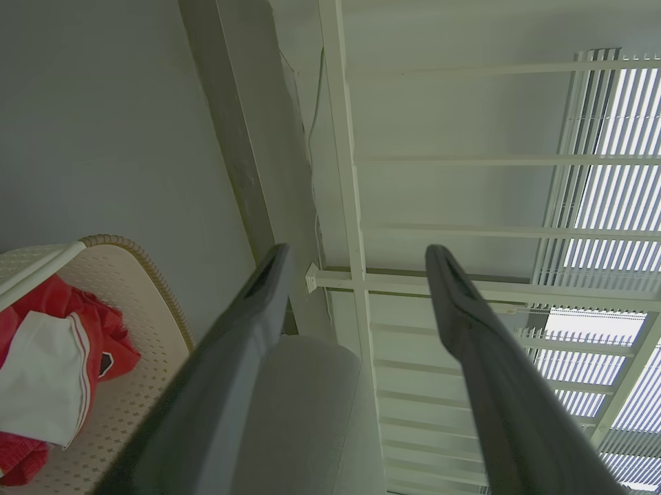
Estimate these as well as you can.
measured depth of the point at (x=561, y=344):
101 centimetres
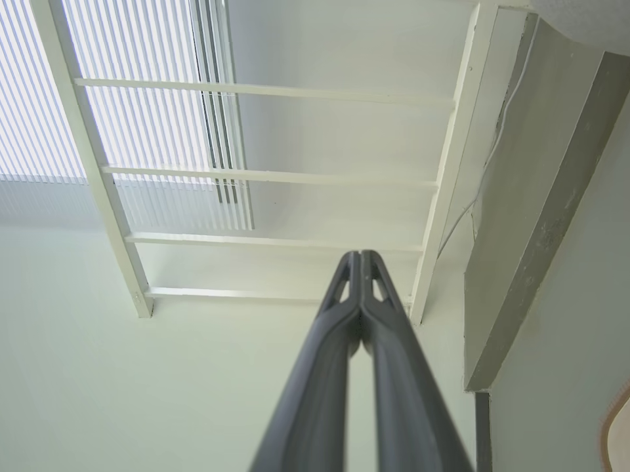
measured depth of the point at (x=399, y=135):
92 centimetres
